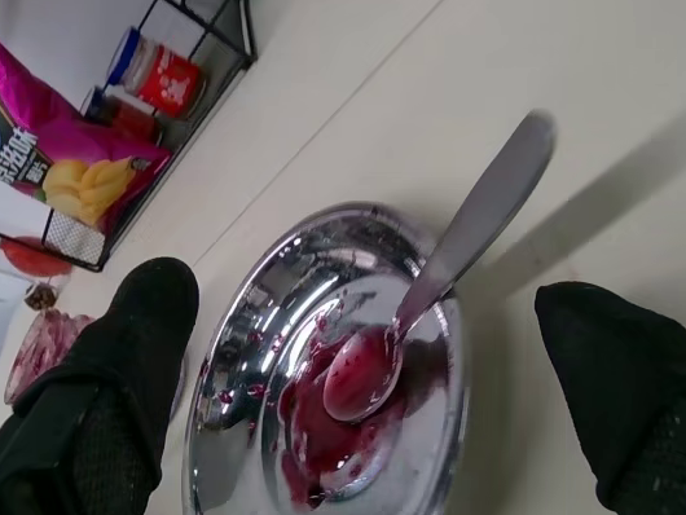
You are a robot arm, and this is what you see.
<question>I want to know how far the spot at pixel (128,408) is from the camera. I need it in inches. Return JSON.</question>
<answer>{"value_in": 2.6}</answer>
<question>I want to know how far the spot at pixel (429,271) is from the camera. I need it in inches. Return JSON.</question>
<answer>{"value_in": 6.0}</answer>
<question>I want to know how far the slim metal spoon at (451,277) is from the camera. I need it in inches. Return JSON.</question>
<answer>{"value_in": 5.8}</answer>
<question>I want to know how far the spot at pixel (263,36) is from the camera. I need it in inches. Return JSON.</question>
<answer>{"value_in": 17.5}</answer>
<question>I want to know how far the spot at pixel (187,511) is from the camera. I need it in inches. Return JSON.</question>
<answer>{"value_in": 8.0}</answer>
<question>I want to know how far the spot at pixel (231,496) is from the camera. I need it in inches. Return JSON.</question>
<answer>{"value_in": 8.0}</answer>
